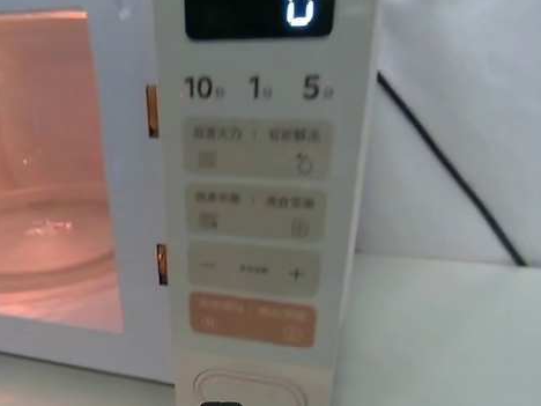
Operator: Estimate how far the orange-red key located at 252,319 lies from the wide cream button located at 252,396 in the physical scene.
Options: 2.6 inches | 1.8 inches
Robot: 1.8 inches
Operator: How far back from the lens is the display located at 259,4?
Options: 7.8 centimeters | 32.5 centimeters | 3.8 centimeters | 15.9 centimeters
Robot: 15.9 centimeters
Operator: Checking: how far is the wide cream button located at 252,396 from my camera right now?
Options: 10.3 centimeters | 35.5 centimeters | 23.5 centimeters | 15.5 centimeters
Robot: 23.5 centimeters
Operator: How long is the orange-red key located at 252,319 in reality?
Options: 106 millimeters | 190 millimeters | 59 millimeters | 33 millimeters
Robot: 59 millimeters
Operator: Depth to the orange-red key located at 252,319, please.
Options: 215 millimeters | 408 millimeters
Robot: 215 millimeters
